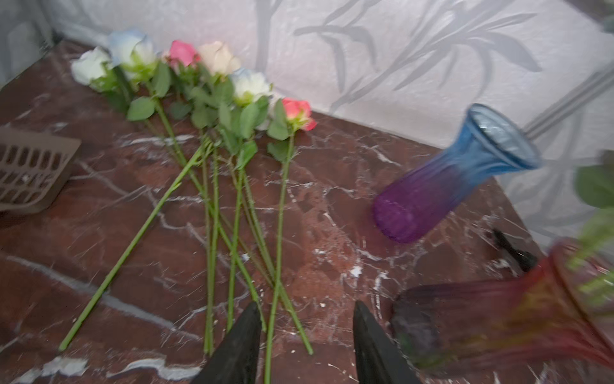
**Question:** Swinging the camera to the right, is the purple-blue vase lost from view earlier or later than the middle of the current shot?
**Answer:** later

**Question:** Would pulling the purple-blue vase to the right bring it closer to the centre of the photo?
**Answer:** no

